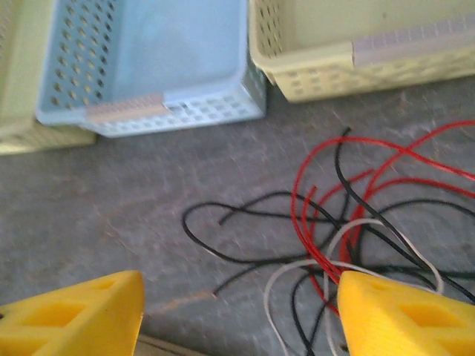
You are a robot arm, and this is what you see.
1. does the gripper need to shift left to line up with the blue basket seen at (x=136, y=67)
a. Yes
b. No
a. Yes
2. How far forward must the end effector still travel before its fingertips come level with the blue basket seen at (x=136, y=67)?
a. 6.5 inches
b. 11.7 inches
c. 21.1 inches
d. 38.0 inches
b. 11.7 inches
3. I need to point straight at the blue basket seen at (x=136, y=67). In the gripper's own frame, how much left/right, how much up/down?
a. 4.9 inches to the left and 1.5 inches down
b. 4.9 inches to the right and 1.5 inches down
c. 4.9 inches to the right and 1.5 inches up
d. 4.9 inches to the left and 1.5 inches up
d. 4.9 inches to the left and 1.5 inches up
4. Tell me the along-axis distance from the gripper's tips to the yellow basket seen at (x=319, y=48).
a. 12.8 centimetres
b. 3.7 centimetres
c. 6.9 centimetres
a. 12.8 centimetres
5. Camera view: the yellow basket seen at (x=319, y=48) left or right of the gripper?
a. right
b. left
a. right
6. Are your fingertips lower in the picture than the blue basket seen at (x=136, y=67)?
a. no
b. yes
b. yes
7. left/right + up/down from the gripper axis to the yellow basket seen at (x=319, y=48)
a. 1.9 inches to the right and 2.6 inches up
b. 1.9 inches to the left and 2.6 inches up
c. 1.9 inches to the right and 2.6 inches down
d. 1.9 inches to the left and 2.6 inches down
a. 1.9 inches to the right and 2.6 inches up
